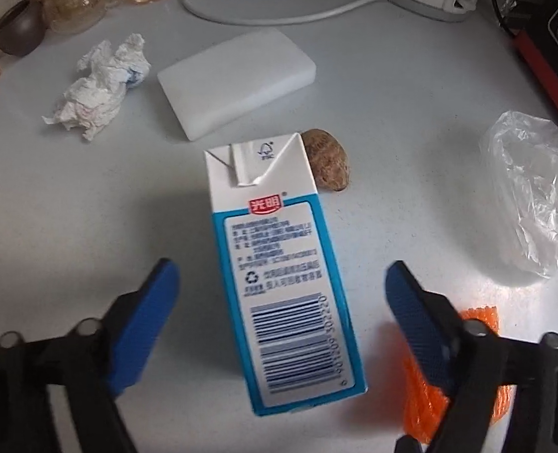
Q1. Where in the image do you see the crumpled tissue, and how far from the camera (in centimeters)?
A1. [102, 88], 18.1 centimetres

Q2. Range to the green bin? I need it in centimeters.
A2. green bin not found

Q3. Roughly how far is the white sponge block at pixel [235, 83] from the spot at pixel [43, 237] in the actual scene? I need it in centimeters.
A3. 17.8

